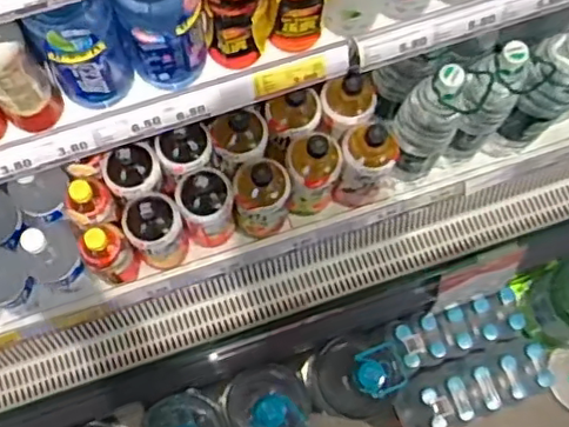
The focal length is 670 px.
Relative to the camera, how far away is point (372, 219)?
119.4cm

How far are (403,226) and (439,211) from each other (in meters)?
0.071

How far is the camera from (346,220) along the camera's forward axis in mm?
1194

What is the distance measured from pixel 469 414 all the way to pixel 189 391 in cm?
63.2

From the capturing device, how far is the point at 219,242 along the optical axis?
1132mm

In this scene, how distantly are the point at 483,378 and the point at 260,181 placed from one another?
0.650 metres

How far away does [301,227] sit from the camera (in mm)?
1179

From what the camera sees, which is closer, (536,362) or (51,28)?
(51,28)

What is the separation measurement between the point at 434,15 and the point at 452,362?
79.7 cm

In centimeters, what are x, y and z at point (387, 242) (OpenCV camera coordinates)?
(20.1, 5.9, 133.4)

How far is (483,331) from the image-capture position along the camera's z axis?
1.376 meters

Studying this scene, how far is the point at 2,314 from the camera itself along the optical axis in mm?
1108

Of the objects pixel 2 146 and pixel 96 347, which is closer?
pixel 2 146

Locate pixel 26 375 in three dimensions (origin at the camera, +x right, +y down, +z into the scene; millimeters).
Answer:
(-549, 345, 1391)

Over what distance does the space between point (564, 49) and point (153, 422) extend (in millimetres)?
1139

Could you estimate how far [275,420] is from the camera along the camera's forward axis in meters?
1.172

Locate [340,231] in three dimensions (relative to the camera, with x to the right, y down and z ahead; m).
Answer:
(0.099, 0.032, 1.208)

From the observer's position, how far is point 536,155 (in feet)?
4.023

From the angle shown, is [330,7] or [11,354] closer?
[330,7]

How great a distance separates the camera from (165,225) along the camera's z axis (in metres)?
0.991

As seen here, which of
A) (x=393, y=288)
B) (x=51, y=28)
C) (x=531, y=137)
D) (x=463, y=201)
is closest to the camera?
(x=51, y=28)

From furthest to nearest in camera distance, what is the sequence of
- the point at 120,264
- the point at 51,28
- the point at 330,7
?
the point at 120,264 → the point at 330,7 → the point at 51,28

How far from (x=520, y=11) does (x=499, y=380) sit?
724 mm
